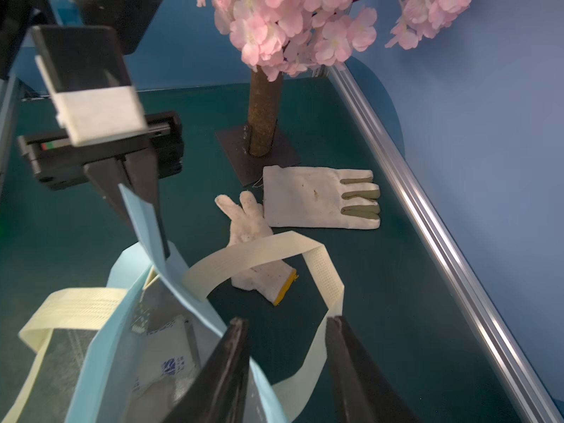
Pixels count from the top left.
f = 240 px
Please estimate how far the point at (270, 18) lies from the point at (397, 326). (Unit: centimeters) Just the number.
46.1
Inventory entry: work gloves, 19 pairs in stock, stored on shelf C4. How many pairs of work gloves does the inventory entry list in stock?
The entry lists 19 pairs of work gloves in stock.
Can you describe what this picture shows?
A light blue bag with cream straps is near dark gripper fingers, with two pale gloves and the base of a pink-blossomed artificial tree on a dark green surface beside a blue wall.
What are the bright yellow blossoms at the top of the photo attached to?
The blossoms are pink, not yellow, and they sit above a brown trunk.
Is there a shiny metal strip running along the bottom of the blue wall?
Yes, a shiny metal strip runs along the bottom of the wall.
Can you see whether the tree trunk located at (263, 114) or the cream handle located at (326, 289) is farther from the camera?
tree trunk
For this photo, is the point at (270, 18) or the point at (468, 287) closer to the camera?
point at (270, 18)
